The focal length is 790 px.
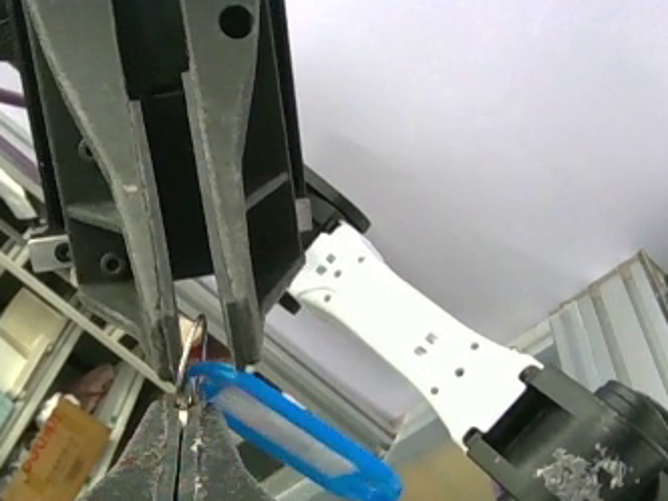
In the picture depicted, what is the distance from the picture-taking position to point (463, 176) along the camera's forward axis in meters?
0.688

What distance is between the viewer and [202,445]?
116 millimetres

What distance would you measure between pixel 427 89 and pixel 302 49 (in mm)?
103

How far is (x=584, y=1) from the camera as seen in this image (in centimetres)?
61.0

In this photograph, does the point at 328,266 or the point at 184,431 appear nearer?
the point at 184,431

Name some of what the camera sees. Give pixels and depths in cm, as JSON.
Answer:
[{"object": "blue tag", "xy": [300, 441], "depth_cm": 15.6}]

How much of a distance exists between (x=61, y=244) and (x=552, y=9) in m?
0.495

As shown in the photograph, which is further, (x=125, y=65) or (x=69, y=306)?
(x=69, y=306)

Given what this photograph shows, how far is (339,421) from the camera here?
0.799m

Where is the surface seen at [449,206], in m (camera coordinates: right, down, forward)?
(0.097, -0.037, 0.704)

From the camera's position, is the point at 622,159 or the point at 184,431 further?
the point at 622,159

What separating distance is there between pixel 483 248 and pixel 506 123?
0.382 feet

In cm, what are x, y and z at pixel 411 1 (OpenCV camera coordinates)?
(5.5, -18.4, 61.8)

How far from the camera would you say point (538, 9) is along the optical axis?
615 mm

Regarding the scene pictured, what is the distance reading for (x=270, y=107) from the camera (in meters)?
0.198

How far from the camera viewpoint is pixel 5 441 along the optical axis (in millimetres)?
2114

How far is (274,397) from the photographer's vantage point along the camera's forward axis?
14.7 centimetres

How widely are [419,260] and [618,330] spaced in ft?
0.572
